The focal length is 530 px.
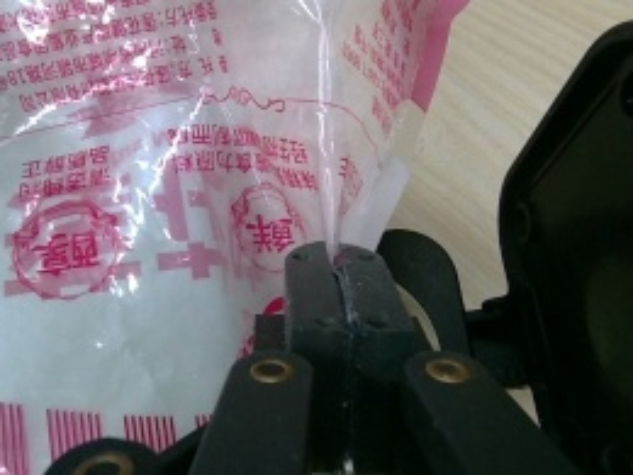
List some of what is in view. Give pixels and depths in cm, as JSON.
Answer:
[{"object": "bag", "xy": [135, 205], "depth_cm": 16.0}]

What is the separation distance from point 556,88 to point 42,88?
21.5 centimetres

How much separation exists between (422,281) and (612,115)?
0.230 feet

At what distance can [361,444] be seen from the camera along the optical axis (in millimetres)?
81

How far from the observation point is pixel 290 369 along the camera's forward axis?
7.4cm

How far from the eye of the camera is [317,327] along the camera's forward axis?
8.2 cm

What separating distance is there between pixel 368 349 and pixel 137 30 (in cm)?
14.4

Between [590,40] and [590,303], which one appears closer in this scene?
[590,303]

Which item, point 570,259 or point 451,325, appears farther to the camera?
point 451,325

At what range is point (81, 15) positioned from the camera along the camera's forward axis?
6.84 inches

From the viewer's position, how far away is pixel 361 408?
0.080 meters

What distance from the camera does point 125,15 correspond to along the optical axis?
174mm

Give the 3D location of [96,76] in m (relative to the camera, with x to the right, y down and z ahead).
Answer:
(-0.074, -0.054, 0.174)

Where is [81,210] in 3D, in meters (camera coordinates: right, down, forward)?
(-0.074, -0.008, 0.161)

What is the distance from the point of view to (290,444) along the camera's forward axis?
5.9 cm

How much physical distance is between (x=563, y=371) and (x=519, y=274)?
0.025m

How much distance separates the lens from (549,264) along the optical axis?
121 millimetres

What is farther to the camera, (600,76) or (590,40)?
(590,40)
